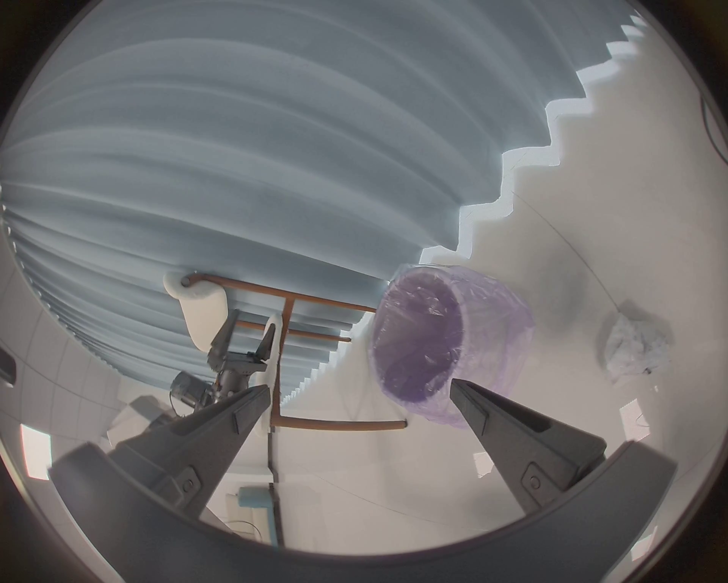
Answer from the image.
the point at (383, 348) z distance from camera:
0.390 meters
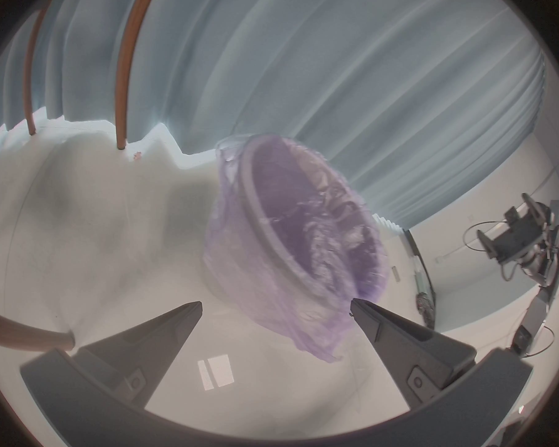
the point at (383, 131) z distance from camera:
0.459 meters
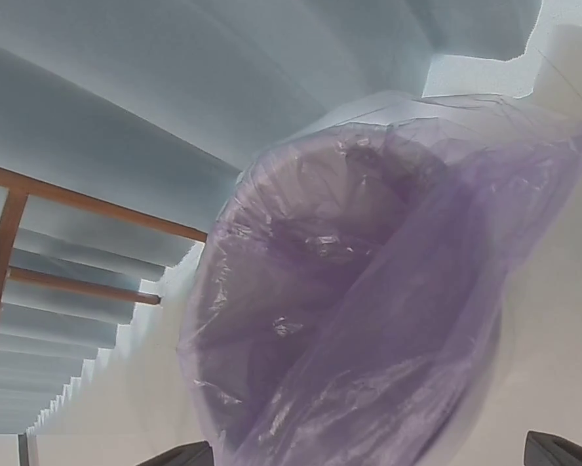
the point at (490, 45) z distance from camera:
0.358 meters
